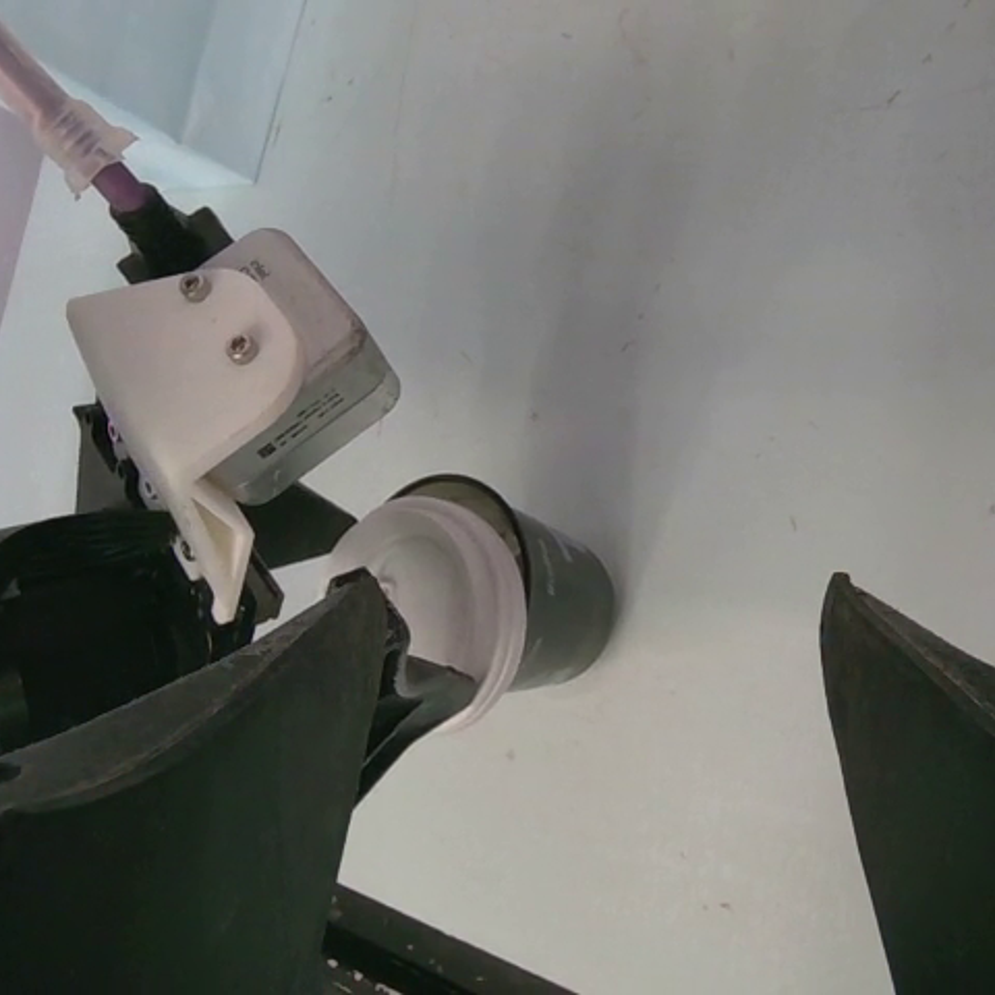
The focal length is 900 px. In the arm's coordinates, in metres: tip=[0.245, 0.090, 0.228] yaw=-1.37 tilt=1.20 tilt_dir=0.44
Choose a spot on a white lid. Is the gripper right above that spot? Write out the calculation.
White lid: at (438, 560)
Going straight down, the gripper lands at: (904, 662)
Gap right in the image ≈ -0.136 m
Gap up in the image ≈ 0.035 m
Image right, in the arm's axes = (cos(yaw), sin(yaw)) = (cos(-1.37), sin(-1.37)) = (0.199, -0.980)
Image up, in the arm's axes = (-sin(yaw), cos(yaw)) = (0.980, 0.199)
Move = gap right · image right + gap up · image up = -0.136 · (0.199, -0.980) + 0.035 · (0.980, 0.199) = (0.007, 0.140) m
New position = tip + move = (0.245, 0.090) + (0.007, 0.140) = (0.252, 0.230) m
Length of the move = √(0.007² + 0.140²) = 0.140 m
Lined up (within 0.02 m)? 0.140 ≥ 0.02, so no
